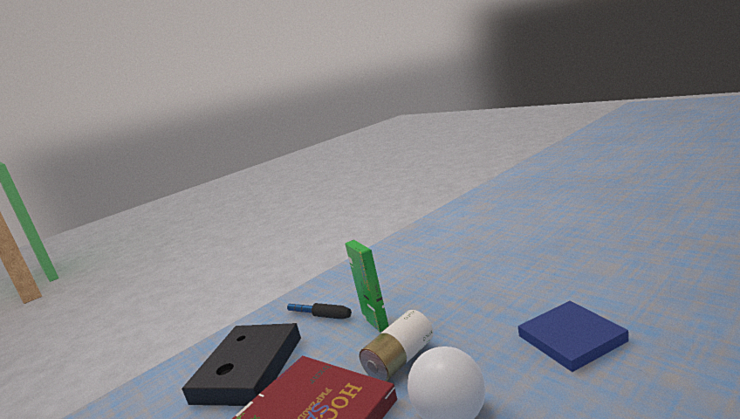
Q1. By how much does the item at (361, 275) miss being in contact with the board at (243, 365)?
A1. 53 millimetres

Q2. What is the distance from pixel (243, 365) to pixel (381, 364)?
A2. 105 millimetres

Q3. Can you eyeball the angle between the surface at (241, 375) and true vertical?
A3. 90 deg

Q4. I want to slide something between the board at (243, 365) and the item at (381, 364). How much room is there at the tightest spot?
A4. 66 millimetres

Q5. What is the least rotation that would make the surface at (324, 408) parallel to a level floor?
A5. 0 deg

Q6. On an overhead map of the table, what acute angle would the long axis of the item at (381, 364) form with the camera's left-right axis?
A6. 47 deg

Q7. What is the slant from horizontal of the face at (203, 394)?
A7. 90 deg

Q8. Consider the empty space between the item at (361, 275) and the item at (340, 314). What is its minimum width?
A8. 11 millimetres

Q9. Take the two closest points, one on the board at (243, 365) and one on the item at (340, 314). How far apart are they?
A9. 27 millimetres

